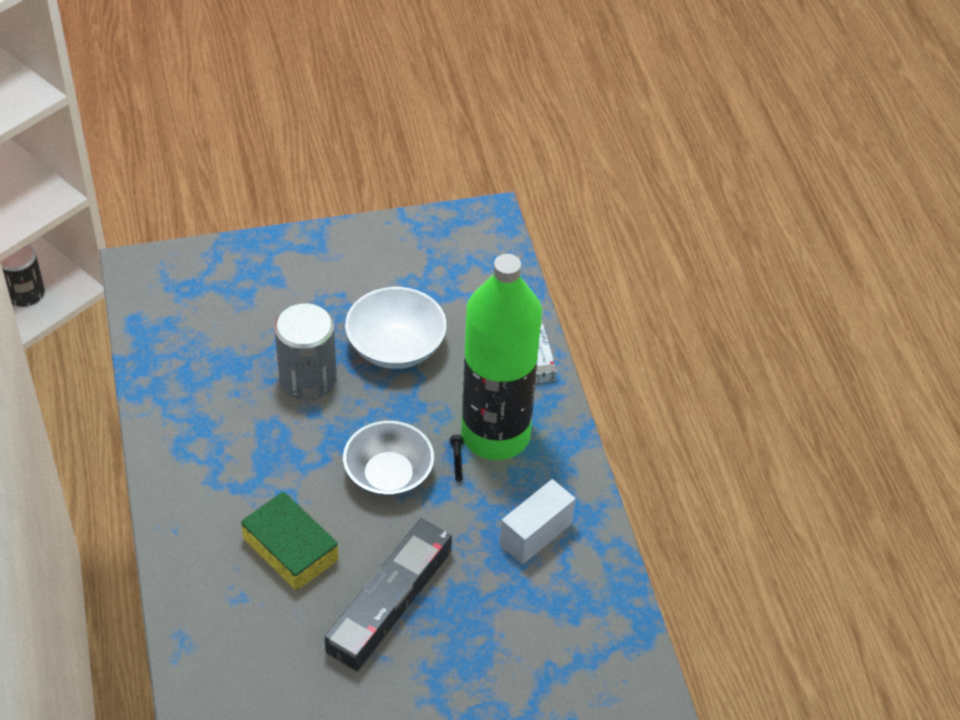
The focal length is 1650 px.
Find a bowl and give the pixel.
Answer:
(395, 327)

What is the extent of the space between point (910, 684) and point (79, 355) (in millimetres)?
1604

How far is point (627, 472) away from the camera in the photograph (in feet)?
9.759

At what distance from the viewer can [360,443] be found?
205.0 cm

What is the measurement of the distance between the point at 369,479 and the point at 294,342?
0.631 ft

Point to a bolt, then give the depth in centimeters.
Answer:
(456, 445), 206.4 centimeters

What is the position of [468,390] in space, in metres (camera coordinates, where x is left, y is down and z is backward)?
(0.014, 0.037, -1.995)

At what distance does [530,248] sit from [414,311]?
212mm

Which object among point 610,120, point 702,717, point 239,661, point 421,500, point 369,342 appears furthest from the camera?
point 610,120

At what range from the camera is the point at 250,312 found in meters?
2.210

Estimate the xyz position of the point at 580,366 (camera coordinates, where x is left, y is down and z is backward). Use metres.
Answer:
(-0.190, 0.012, -3.131)

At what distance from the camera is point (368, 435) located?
205.5 centimetres

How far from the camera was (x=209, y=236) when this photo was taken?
229.8 cm

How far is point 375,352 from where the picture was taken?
7.111 ft

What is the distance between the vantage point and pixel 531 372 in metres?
1.964

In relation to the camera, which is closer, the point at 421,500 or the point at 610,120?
the point at 421,500

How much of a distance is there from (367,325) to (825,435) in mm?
1179

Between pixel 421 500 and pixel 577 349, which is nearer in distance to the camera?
pixel 421 500

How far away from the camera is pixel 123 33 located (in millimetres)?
3710
